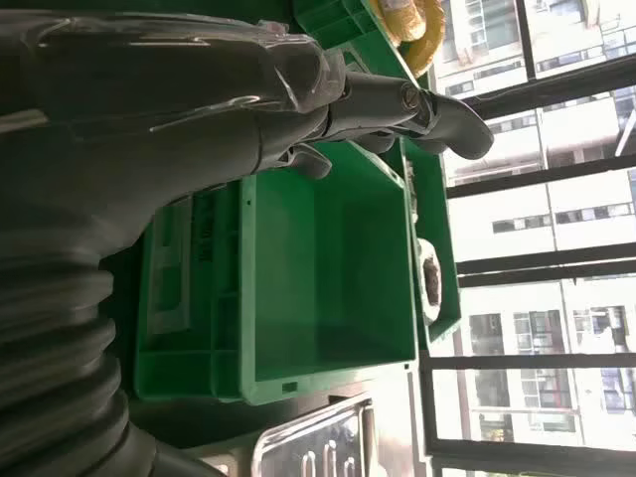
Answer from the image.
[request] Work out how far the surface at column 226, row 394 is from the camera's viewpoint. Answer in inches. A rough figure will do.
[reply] About 11 inches.
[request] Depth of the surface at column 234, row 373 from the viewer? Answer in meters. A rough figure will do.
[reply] About 0.29 meters.
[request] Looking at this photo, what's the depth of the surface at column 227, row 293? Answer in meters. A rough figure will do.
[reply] About 0.30 meters.
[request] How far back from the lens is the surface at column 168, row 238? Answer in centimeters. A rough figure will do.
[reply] About 33 centimeters.
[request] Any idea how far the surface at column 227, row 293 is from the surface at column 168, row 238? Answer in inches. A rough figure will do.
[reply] About 3 inches.
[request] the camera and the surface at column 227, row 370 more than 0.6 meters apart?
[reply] Nope.
